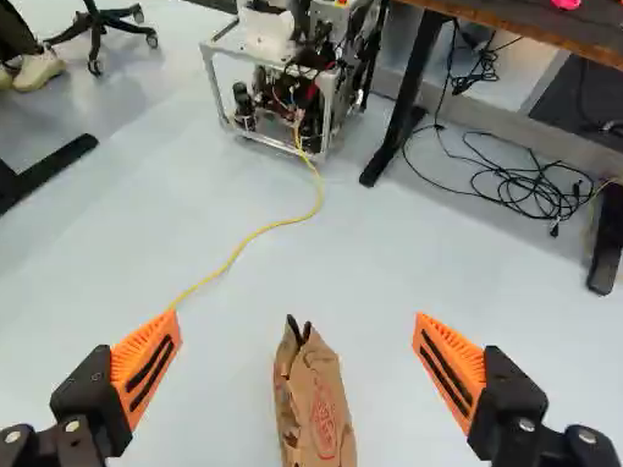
Prompt: 2 metres — is pixel (130, 201) closer than that to the camera? (yes/no)
Response: Yes.

Prompt: Compute the norm of the vector from pixel (458, 186) to the crumpled brown paper bag @ (321, 428). Measure in metres.
Response: 1.08 metres.

Prompt: please estimate depth for the crumpled brown paper bag @ (321, 428)
Measure in metres.
Response: 0.58 metres.

Prompt: the camera and pixel (391, 93) less than 1 metre apart? (yes/no)
Response: No.

Prompt: From this vantage point, how far off is pixel (458, 186)? Measure in metres.
Response: 1.26 metres.

